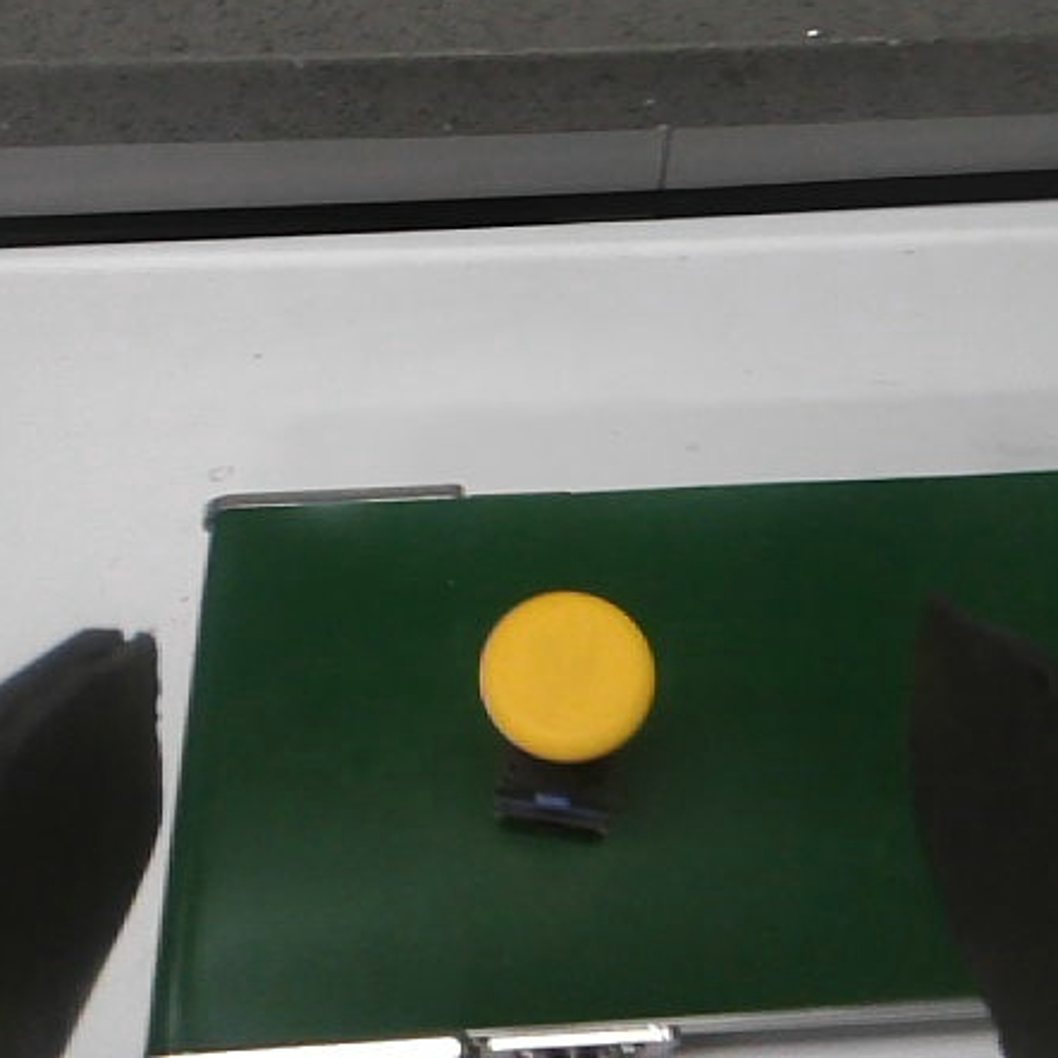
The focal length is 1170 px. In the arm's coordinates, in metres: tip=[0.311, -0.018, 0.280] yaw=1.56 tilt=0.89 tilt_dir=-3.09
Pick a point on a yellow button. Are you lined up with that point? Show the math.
Yellow button: pixel (567, 662)
Going straight down, the gripper lands at: (564, 993)
Gap right in the image: about 0.001 m
Gap up in the image: about 0.061 m
Image right, in the arm's axes = (cos(yaw), sin(yaw)) = (cos(1.56), sin(1.56)) = (0.011, 1.000)
Image up, in the arm's axes = (-sin(yaw), cos(yaw)) = (-1.000, 0.011)
Move = gap right * image right + gap up * image up = 0.001 * (0.011, 1.000) + 0.061 * (-1.000, 0.011) = (-0.061, 0.002) m
New position = tip + move = (0.311, -0.018) + (-0.061, 0.002) = (0.250, -0.016) m
Distance to move = sqrt((-0.061)^2 + 0.002^2) = 0.061 m
Lined up (within 0.02 m)? 0.061 >= 0.02, so no
